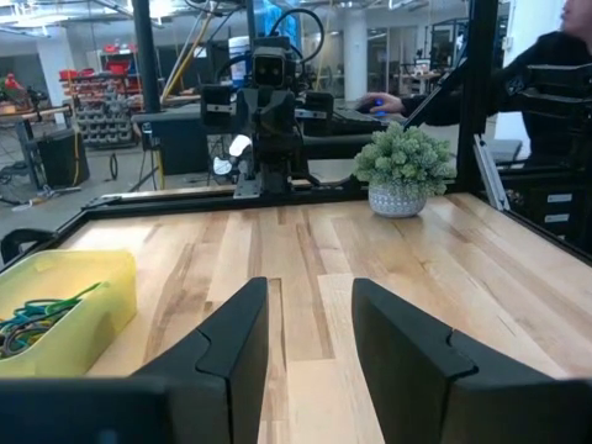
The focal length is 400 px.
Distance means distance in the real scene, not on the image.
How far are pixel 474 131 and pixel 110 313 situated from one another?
59.0 centimetres

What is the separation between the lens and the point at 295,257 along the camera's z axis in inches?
16.54

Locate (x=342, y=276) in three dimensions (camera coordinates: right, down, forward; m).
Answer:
(0.043, 0.052, 0.384)

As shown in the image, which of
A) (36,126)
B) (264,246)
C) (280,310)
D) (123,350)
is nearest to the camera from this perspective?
(123,350)

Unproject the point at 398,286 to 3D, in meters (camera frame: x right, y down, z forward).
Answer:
(0.092, 0.058, 0.364)

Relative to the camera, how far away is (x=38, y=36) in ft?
10.897

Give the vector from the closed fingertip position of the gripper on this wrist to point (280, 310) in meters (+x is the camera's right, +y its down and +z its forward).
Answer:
(-0.018, 0.056, 0.233)

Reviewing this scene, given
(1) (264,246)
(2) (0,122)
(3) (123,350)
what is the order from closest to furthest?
(3) (123,350) → (1) (264,246) → (2) (0,122)

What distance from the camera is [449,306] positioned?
0.338m

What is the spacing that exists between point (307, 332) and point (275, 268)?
0.325 ft

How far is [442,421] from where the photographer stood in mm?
61

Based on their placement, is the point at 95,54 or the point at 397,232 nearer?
the point at 397,232

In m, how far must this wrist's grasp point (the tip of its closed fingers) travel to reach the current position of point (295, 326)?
0.225

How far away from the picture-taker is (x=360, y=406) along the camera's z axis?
0.835 ft

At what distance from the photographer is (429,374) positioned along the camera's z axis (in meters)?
0.065

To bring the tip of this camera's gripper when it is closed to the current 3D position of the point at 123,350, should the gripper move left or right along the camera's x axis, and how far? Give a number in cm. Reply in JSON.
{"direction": "left", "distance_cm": 14.0}

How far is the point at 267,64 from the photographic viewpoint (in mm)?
478

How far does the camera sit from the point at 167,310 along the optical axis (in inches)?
13.79

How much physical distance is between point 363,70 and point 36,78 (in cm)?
285.7

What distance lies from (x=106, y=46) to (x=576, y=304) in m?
4.021

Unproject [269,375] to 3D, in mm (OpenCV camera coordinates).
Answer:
(-19, 108, 279)

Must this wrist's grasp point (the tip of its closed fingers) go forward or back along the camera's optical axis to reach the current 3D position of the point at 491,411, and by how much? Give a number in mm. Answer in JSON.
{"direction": "back", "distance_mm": 60}

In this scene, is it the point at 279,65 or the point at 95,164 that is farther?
the point at 95,164

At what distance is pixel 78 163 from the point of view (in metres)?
3.257

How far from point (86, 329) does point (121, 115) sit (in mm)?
3705

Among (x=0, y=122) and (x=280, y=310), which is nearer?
(x=280, y=310)

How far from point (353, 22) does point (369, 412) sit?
11.518 ft
